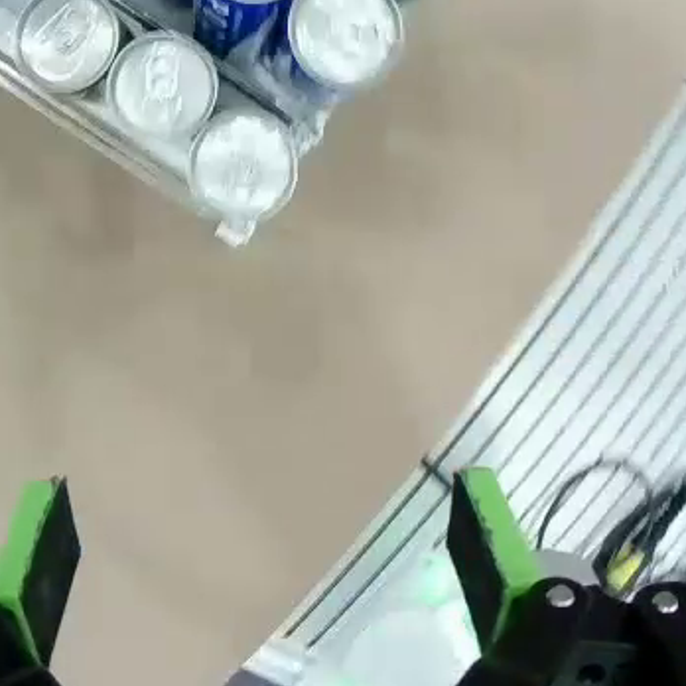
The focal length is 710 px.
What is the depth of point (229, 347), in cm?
47.4
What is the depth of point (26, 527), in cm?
12.1
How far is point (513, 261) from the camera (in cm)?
46.9
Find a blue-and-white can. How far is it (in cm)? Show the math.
Location: (336, 44)
Opposite edges: (290, 9), (388, 68)
Size in pixels = √((388 − 290)² + (68 − 9)²) = 114 px
Real size ≈ 5.1 cm
Depth = focal length × real size ÷ size in pixels = 710 × 5.1 ÷ 114 = 31.8 cm
